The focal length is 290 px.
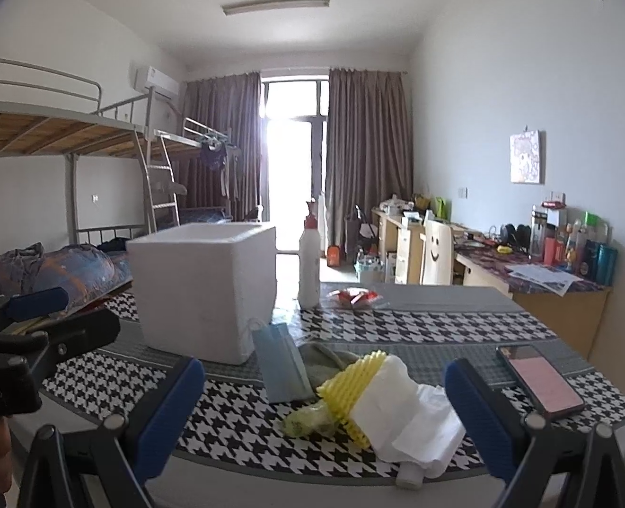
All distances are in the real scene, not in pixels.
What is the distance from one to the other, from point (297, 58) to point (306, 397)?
4360mm

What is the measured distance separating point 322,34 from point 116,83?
2.57 meters

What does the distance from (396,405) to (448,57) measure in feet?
9.88

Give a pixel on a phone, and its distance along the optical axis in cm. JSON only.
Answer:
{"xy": [542, 387], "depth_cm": 23.7}

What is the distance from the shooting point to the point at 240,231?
1.518 feet

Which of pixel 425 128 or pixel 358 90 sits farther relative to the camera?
pixel 358 90

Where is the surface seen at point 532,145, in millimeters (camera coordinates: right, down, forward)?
(1161, -614, 1139)

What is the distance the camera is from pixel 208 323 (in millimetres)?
331

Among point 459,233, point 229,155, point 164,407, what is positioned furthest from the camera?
point 229,155

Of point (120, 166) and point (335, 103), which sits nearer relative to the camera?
point (120, 166)

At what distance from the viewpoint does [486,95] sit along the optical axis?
1.57 metres

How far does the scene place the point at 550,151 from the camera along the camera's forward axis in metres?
1.00

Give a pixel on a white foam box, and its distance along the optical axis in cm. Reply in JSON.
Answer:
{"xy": [205, 288], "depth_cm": 32.0}

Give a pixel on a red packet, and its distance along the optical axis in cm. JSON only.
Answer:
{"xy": [354, 296], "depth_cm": 53.2}

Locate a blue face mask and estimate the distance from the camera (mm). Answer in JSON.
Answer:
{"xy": [282, 367], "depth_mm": 276}

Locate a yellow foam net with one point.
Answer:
(357, 382)

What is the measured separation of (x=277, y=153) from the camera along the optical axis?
3936 millimetres

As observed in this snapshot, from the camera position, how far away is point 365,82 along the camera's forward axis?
11.428 ft

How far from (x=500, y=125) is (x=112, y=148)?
10.216ft

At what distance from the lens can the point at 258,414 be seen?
0.26m

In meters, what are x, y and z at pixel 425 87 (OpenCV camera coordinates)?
(1.306, -2.001, 2.845)

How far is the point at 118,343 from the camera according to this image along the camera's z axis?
0.36m

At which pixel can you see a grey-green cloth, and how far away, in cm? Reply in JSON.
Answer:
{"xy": [323, 362], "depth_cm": 31.0}
